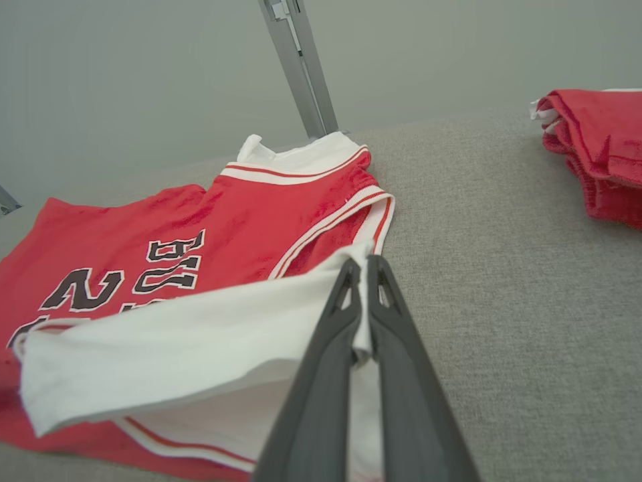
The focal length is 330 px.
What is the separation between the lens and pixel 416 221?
22.8 centimetres

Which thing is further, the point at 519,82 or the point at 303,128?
the point at 303,128

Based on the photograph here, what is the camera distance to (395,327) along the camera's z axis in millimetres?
74

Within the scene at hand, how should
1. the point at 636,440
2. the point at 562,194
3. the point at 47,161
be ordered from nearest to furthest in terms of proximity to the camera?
the point at 636,440
the point at 562,194
the point at 47,161

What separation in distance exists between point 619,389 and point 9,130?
124.7 cm

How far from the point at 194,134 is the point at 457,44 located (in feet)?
1.953

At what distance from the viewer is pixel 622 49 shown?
0.507 metres

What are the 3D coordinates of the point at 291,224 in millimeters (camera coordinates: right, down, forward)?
(-22, -13, 262)

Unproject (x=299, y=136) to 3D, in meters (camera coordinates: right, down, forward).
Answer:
(-0.045, -0.234, 0.745)

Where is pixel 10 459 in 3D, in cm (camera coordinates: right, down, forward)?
(-18.1, 12.7, 19.8)

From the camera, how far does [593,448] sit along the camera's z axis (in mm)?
114

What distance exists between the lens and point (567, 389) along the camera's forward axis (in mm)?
130

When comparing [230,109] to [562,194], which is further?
[230,109]

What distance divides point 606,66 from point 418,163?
55.1 cm

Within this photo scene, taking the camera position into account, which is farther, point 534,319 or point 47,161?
point 47,161

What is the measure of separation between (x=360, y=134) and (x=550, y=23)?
17.29 inches

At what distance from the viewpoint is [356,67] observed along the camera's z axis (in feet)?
2.090

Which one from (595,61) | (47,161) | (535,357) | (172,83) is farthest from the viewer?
(47,161)

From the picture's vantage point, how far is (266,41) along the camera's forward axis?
631 mm

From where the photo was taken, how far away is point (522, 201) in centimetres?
21.2

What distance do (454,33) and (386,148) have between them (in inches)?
15.65

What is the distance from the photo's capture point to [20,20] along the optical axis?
27.08 inches

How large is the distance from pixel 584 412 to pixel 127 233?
362 millimetres
